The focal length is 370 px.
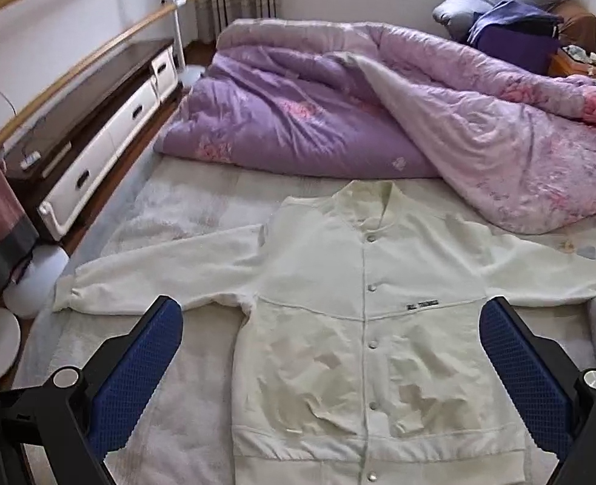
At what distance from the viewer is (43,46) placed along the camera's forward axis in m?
1.395

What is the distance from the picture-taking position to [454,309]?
0.677 meters

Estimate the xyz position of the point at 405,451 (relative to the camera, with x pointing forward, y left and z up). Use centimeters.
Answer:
(51.2, -16.1, -34.2)

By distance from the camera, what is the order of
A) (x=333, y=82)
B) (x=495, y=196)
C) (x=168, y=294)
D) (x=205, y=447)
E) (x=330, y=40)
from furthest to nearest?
(x=330, y=40), (x=333, y=82), (x=495, y=196), (x=168, y=294), (x=205, y=447)

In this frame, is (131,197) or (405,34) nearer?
(131,197)

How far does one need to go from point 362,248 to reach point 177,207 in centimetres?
45.6

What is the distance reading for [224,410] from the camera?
0.574 meters

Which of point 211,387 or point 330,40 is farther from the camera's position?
point 330,40

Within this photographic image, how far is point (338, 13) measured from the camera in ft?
8.904

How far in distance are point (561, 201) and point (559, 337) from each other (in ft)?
1.160

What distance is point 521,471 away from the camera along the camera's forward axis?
17.65 inches

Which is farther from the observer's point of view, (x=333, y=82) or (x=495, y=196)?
(x=333, y=82)

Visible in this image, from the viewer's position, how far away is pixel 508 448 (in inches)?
18.96

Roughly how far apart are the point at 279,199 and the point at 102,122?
1268mm

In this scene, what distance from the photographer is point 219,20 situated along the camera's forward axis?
2.820 meters

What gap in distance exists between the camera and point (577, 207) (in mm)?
740

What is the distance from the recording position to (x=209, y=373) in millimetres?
618

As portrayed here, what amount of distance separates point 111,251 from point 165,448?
46.1 centimetres

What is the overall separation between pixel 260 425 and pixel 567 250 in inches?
31.14

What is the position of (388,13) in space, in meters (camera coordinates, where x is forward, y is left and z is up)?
(2.637, -0.741, 1.915)

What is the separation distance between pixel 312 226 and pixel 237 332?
30.9cm

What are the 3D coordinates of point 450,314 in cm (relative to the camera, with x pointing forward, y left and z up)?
(67.2, -29.1, -14.5)

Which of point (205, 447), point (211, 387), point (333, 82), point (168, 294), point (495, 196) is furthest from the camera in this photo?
point (333, 82)
